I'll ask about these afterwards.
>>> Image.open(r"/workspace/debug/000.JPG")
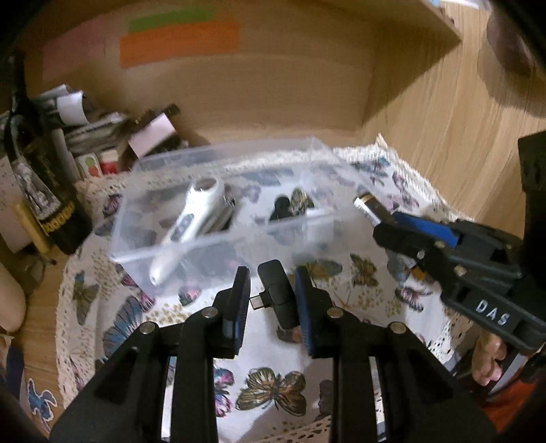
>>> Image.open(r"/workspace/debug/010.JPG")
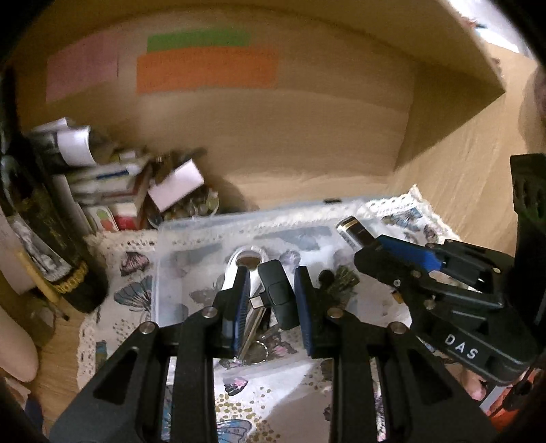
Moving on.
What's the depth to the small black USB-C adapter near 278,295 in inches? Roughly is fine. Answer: 5
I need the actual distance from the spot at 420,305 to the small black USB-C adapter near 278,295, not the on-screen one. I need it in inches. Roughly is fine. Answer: 3
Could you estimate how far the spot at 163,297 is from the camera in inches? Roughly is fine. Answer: 6
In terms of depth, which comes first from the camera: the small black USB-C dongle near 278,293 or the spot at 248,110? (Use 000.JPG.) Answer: small black USB-C dongle near 278,293
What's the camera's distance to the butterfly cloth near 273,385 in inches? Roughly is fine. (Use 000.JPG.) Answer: 5
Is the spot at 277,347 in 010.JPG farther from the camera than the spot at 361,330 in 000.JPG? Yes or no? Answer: Yes.
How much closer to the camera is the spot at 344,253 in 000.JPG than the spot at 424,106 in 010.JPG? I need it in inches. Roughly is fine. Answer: 3
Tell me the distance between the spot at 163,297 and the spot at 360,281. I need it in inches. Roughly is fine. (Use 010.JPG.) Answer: 9
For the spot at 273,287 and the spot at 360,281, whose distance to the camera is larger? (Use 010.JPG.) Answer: spot at 360,281
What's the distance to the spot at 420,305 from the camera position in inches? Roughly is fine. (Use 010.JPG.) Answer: 3
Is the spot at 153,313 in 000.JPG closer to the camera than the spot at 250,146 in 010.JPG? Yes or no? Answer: Yes.
